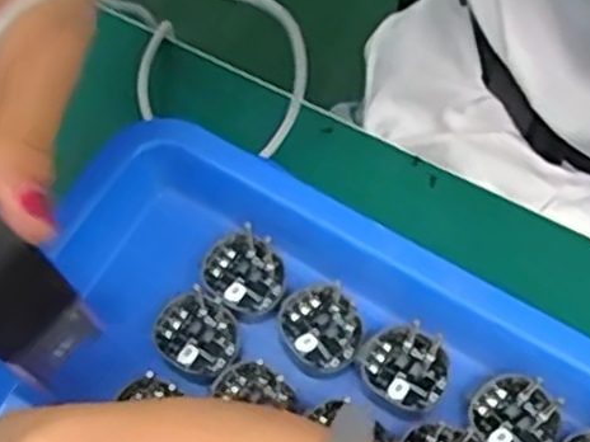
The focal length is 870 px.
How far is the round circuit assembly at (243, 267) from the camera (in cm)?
28.9
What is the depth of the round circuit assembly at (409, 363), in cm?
27.4
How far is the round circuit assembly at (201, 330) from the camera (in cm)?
28.3
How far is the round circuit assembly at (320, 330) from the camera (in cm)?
28.2
